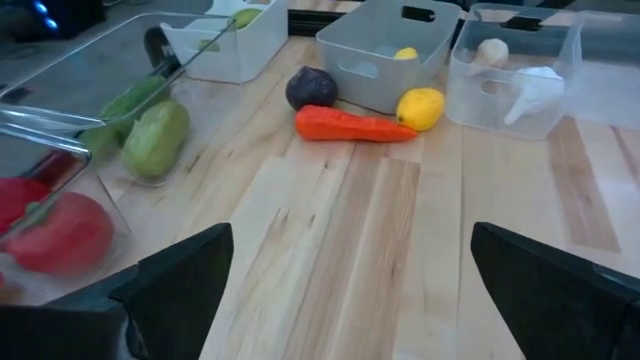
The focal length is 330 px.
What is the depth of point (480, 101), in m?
0.38
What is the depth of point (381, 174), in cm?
35.6
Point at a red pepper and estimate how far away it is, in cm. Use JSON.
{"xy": [58, 248], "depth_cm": 24.5}
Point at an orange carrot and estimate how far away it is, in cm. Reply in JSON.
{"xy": [323, 123], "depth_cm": 37.6}
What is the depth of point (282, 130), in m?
0.42
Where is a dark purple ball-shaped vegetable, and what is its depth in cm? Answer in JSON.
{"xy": [312, 86], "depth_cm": 39.5}
